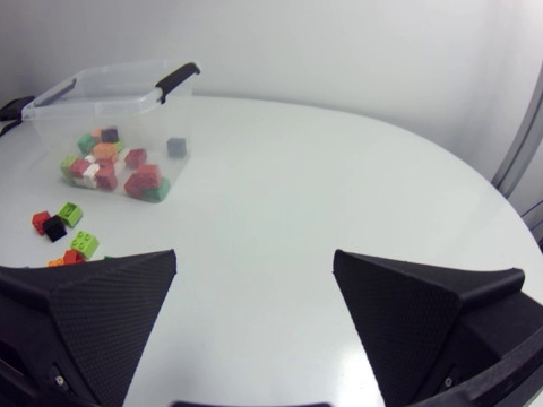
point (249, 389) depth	20.6cm
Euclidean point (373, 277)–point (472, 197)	54.4cm
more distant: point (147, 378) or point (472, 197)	Point (472, 197)
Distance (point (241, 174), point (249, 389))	32.8cm
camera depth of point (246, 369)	22.1cm
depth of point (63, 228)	30.0cm
